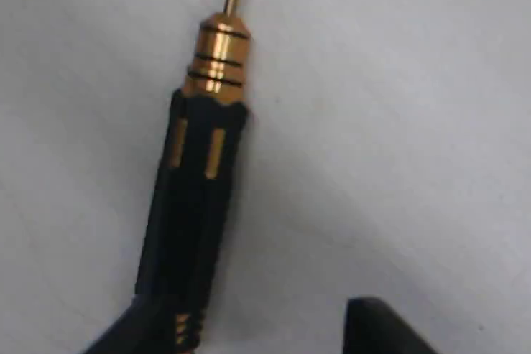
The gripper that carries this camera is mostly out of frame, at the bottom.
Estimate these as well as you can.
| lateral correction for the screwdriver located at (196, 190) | left |
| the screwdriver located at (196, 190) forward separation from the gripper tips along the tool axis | 34 mm |
